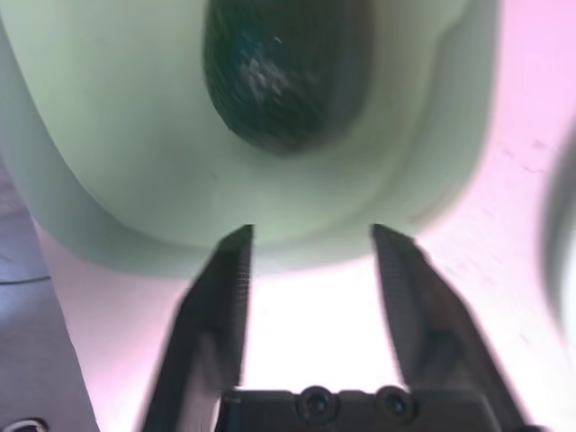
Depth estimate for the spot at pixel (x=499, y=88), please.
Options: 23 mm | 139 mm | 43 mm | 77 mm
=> 139 mm
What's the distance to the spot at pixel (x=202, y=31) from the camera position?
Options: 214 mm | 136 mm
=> 136 mm
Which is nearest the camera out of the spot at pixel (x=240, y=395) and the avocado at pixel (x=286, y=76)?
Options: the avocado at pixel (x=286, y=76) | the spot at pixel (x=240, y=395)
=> the spot at pixel (x=240, y=395)
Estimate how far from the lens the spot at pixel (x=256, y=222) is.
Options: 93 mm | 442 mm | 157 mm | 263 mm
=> 157 mm
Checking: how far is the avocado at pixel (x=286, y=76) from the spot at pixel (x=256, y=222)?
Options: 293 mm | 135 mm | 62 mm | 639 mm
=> 62 mm
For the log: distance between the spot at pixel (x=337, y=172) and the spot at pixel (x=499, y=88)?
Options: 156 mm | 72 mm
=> 72 mm
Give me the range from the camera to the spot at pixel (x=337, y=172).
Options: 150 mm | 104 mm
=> 150 mm
